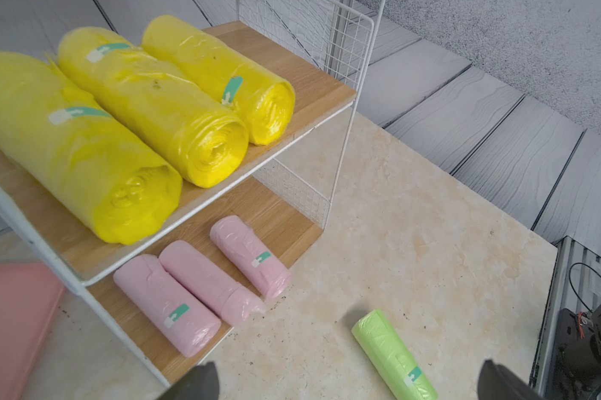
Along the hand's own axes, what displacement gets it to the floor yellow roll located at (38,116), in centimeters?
left by 16.4 cm, up by 6.1 cm, forward by 9.9 cm

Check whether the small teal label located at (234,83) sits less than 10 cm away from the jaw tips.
no

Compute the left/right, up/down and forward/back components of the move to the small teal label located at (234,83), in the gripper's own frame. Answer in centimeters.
left by 8.0 cm, up by 7.1 cm, forward by 17.2 cm

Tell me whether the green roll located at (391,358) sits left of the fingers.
no

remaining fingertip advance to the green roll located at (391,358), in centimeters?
18.9 cm

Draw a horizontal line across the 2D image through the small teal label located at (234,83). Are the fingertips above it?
no

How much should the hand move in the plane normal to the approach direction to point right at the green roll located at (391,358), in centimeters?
right by 6.6 cm, down by 23.9 cm

